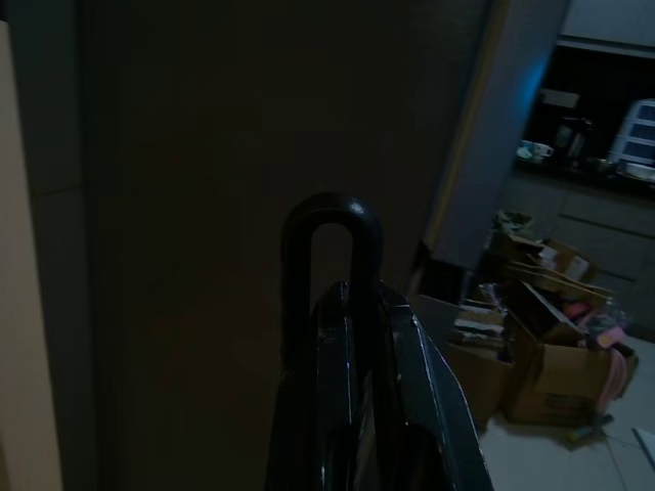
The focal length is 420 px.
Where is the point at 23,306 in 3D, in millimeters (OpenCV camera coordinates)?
(-427, 86, 576)

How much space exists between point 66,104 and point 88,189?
114 millimetres

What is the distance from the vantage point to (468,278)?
0.46 m

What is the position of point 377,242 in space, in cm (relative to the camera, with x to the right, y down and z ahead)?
(1.0, 0.0, 9.0)

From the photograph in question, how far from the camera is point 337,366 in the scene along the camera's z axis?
72mm

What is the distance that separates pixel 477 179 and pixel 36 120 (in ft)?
1.65

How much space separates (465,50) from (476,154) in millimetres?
95

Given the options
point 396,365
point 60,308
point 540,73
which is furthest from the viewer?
point 60,308

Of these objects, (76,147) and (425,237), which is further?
(76,147)

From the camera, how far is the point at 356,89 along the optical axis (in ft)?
1.40

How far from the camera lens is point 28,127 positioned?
486mm

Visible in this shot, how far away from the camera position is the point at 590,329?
55.18 inches

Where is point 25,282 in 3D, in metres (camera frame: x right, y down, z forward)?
(-0.412, 0.052, 0.560)

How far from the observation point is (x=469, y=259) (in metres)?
0.43

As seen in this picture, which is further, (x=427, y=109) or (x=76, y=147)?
(x=76, y=147)

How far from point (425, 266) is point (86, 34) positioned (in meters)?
0.49

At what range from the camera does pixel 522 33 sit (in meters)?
0.36

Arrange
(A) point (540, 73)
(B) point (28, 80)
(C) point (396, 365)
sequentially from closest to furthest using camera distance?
(C) point (396, 365) < (A) point (540, 73) < (B) point (28, 80)

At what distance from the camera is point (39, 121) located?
495 mm

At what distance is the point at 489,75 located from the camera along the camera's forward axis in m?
0.38

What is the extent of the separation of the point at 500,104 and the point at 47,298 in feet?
2.02

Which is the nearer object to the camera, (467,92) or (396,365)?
(396,365)

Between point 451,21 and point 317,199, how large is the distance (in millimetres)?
368
